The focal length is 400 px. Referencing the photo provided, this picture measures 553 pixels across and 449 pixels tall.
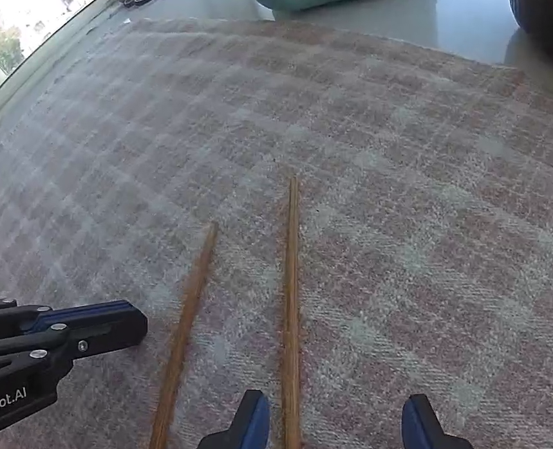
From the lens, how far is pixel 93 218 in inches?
9.96

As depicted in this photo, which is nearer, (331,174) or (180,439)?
(180,439)

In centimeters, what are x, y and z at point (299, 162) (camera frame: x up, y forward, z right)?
(3.3, 21.0, 1.1)

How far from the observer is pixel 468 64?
216 mm

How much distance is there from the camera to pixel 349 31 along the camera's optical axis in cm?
27.3

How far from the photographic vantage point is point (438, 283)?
0.489ft

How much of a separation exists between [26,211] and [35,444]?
20.4cm

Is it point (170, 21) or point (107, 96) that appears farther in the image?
point (170, 21)

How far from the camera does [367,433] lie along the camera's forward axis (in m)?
0.127

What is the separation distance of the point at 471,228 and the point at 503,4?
0.765 feet

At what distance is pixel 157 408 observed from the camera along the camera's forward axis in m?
0.162

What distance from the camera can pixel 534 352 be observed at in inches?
4.74

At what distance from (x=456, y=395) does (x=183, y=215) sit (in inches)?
6.53

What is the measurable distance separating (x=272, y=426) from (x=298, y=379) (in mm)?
22

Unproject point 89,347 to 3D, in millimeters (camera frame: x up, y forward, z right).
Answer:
(-49, 153, -83)

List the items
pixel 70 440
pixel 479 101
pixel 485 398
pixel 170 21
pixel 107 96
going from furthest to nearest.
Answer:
pixel 170 21 > pixel 107 96 > pixel 479 101 > pixel 70 440 > pixel 485 398

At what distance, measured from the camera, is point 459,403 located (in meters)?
0.121

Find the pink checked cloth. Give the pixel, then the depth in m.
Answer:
[455, 210], 0.164 m
